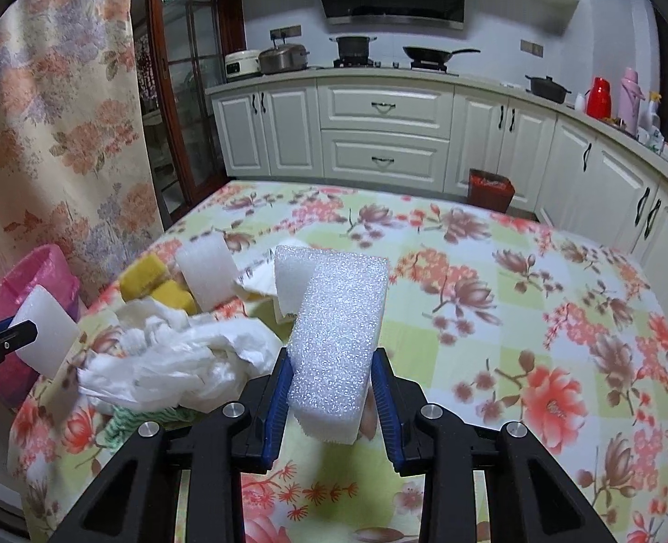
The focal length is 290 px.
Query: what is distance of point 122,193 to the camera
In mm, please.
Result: about 504 mm
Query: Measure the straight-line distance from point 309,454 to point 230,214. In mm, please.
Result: about 355 mm
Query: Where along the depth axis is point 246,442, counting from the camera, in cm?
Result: about 6.4 cm
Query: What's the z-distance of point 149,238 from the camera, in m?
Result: about 0.609 m
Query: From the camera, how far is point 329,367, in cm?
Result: about 10.3 cm
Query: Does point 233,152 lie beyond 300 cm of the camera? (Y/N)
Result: N
